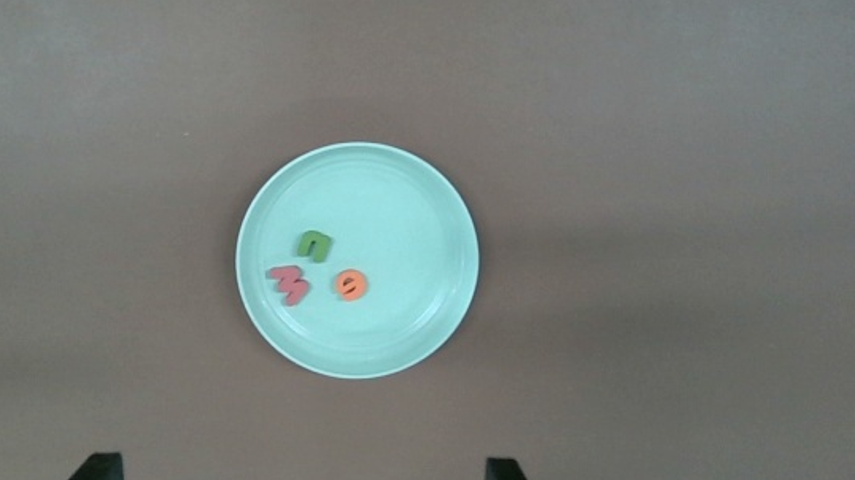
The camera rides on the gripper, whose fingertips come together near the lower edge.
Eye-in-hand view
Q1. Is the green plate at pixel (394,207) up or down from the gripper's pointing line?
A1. up

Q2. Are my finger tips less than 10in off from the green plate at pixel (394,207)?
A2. no

